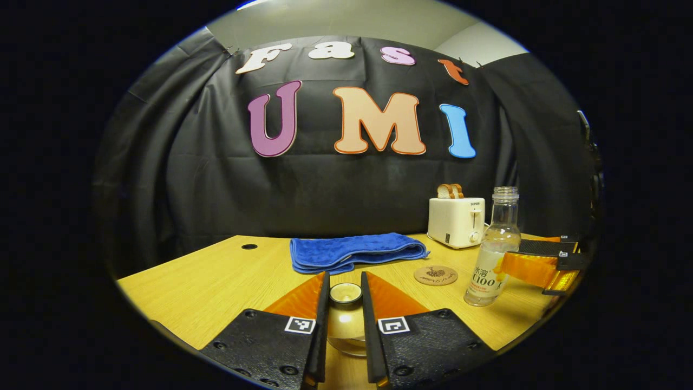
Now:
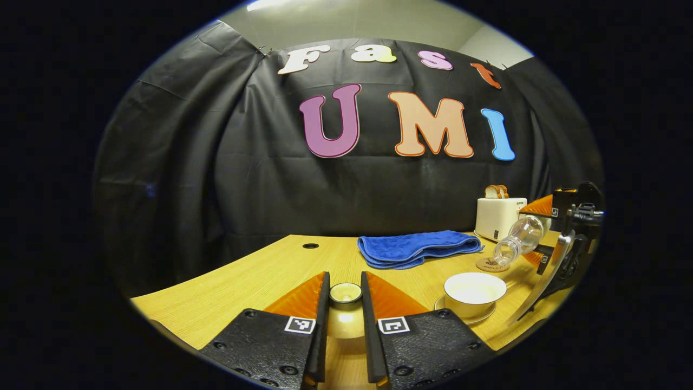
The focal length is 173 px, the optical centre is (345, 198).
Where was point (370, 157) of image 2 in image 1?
[311, 156]
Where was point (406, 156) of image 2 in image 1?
[347, 154]
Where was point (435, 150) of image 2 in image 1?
[380, 147]
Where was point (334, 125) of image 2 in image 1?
[276, 123]
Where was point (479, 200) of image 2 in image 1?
[431, 200]
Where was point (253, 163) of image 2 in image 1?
[201, 164]
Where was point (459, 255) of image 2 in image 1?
[398, 262]
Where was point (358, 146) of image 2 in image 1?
[297, 144]
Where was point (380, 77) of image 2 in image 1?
[333, 73]
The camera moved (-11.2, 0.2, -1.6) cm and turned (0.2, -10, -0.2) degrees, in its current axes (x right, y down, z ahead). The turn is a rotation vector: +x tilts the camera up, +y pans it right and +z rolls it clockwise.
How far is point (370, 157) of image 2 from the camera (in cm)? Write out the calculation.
Match in image 1: (311, 156)
Lens distortion: too large to triangulate
Depth ≈ 61.7 cm
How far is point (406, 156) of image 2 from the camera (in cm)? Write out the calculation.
Match in image 1: (347, 154)
Lens distortion: too large to triangulate
Depth ≈ 59.0 cm
